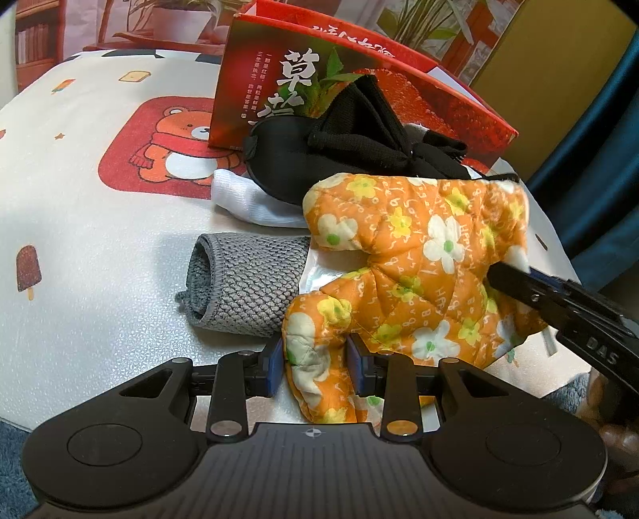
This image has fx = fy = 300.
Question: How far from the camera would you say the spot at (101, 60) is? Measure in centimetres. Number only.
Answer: 31.9

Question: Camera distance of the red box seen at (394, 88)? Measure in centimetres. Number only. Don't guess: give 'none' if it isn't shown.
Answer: 21.7

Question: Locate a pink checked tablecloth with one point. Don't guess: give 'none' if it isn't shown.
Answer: none

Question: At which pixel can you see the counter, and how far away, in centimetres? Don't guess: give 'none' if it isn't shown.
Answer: (80, 240), 15.9 cm

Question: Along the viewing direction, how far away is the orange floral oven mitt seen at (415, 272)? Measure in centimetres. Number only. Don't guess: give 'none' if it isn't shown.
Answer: 15.3

